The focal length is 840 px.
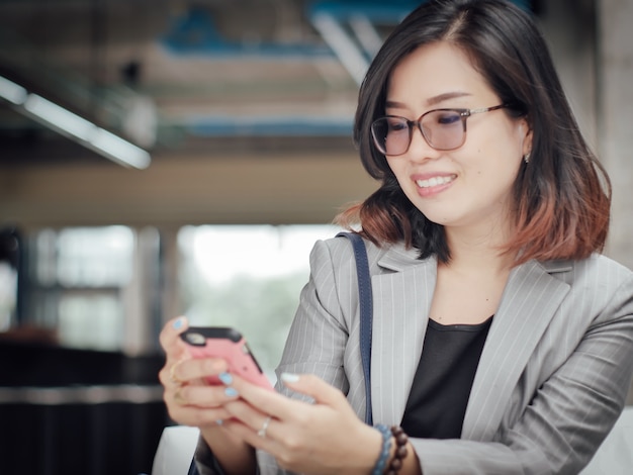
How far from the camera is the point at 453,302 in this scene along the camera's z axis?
5.67 ft

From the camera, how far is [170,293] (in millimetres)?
13102

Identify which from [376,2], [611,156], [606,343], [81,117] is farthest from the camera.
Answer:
[81,117]

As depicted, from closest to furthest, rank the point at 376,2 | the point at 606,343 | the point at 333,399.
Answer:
the point at 333,399 < the point at 606,343 < the point at 376,2

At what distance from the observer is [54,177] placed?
502 inches

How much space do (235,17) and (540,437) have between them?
7460mm

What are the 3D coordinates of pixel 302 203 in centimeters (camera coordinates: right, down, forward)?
(-20, -50, 1239)

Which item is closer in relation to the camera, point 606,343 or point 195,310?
point 606,343

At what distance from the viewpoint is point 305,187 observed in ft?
40.6

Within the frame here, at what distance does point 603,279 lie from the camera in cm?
164

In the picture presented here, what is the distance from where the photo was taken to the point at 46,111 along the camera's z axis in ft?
23.0

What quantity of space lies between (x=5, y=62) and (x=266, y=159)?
20.1 ft

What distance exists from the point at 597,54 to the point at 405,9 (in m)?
1.27

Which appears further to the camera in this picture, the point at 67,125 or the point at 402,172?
the point at 67,125

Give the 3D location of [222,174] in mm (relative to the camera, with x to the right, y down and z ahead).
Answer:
(-1396, -943, 12547)

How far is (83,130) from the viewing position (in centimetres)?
790

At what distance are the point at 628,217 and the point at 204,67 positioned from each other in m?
6.12

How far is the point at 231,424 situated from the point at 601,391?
69cm

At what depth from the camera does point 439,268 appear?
71.0 inches

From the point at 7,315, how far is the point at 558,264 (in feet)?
41.3

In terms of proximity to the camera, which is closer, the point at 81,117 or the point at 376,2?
the point at 376,2

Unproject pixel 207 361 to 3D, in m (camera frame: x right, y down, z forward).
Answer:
(-0.16, 0.19, 1.27)

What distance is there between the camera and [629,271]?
1694 millimetres
